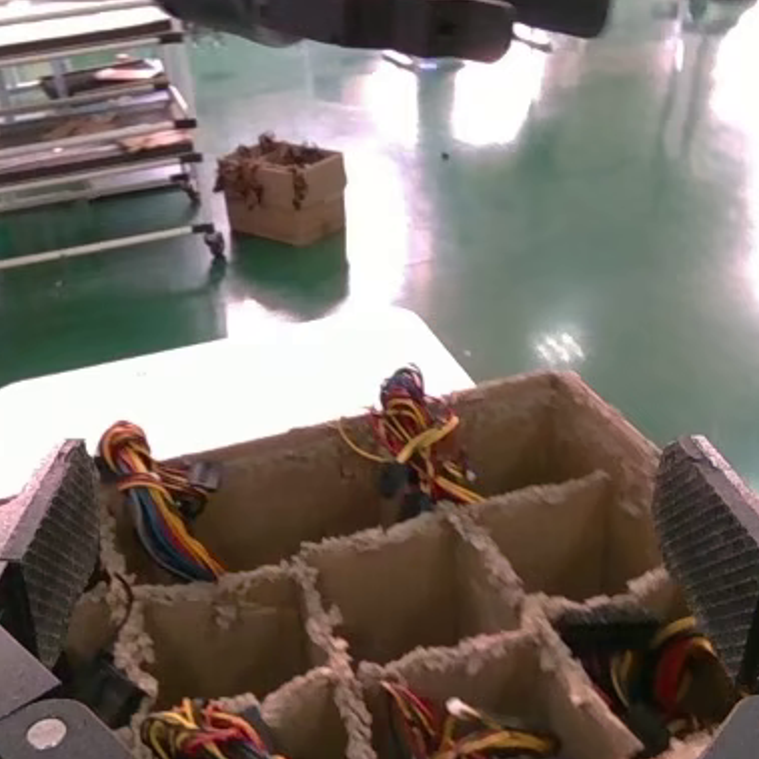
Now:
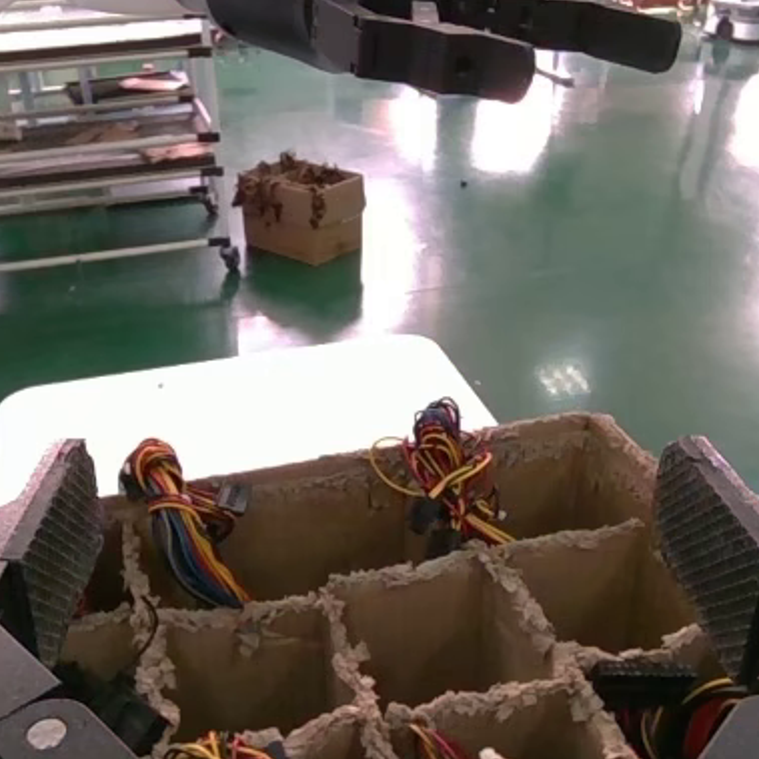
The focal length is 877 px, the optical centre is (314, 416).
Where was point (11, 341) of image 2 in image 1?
[0, 339]
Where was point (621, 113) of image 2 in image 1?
[601, 75]
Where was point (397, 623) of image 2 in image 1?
[370, 586]
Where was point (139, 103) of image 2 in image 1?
[114, 93]
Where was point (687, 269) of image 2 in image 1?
[673, 228]
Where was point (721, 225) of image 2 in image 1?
[706, 182]
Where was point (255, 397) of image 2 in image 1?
[234, 376]
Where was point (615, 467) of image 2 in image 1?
[582, 423]
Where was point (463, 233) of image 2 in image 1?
[448, 205]
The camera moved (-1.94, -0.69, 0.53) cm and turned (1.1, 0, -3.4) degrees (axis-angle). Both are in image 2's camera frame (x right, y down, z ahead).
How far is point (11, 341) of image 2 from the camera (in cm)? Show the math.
In image 1: (0, 339)
Lens distortion: small
Without the rotation = (0, 339) rotated by (-1.1, 0, 3.4) degrees = (5, 337)
Shift in x = 5 - 11 = -6 px, too small to triangulate
Estimated depth ≈ 298.4 cm
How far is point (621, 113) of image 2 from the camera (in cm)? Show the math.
In image 1: (601, 75)
Lens distortion: small
Without the rotation = (601, 75) rotated by (-1.1, 0, 3.4) degrees = (618, 112)
Shift in x = 618 - 621 = -3 px, too small to triangulate
Estimated depth ≈ 512.6 cm
